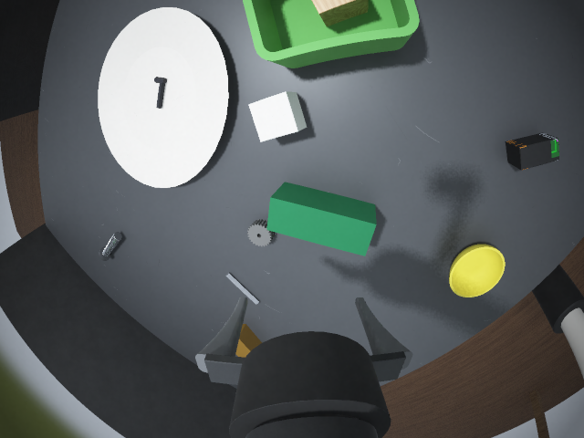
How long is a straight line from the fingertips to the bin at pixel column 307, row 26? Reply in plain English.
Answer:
It measures 10.5 in.
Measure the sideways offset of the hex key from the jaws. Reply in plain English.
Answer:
Probably 7.2 in to the left.
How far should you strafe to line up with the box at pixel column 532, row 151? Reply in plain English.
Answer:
Should be 9.5 in to the right.
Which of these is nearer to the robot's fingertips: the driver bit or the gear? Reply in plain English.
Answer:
the gear
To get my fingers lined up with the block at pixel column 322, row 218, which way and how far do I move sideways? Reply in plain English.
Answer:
My estimate is 0.9 in to the right.
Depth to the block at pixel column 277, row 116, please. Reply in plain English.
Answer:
Looks like 9.1 in.
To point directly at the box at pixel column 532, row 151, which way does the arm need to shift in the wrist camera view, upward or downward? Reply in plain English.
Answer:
It's up.
